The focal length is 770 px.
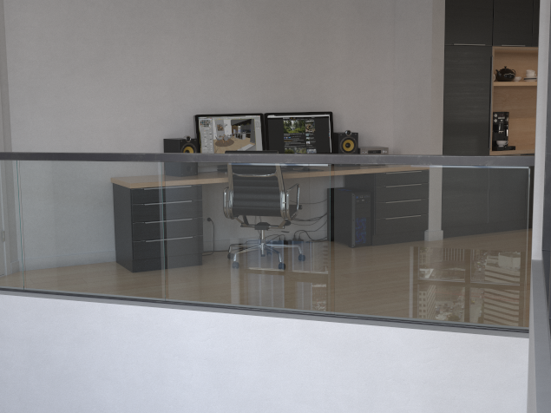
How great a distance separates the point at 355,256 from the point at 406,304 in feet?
1.22

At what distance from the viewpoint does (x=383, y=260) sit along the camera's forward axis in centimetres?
415

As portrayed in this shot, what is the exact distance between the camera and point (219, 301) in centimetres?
448

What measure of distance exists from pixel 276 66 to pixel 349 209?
3467 millimetres

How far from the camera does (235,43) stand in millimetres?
7122

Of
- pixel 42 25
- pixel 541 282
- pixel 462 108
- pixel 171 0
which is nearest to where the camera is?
pixel 541 282

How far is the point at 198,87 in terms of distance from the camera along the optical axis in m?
7.00

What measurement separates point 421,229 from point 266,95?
3568 mm

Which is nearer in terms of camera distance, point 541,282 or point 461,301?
point 541,282

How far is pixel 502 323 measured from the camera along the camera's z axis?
4006 millimetres

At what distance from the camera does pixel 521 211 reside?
3906 millimetres

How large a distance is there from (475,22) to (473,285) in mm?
4319

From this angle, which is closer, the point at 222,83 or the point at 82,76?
the point at 82,76

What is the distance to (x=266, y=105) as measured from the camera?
734cm

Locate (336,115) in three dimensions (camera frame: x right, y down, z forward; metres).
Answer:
(0.60, -0.90, 7.71)

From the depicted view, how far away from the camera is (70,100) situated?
648 cm

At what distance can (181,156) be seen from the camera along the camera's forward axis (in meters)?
4.41

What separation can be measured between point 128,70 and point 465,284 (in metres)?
3.83

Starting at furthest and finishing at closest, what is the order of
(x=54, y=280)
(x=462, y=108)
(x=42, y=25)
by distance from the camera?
(x=462, y=108), (x=42, y=25), (x=54, y=280)

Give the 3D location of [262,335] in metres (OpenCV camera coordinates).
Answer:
(-0.07, 0.72, 4.31)

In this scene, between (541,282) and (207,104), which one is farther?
(207,104)

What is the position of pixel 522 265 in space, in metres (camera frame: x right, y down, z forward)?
(1.25, 0.30, 3.94)

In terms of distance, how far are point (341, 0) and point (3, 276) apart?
436cm
